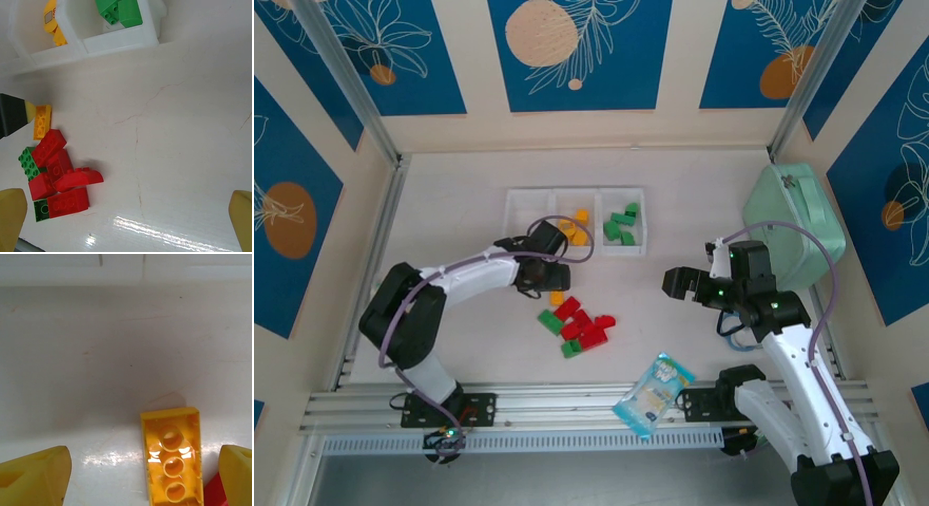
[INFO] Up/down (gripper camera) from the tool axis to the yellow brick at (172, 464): Down.
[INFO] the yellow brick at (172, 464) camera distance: 117 mm.
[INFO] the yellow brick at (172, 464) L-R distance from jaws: Right 16 mm.
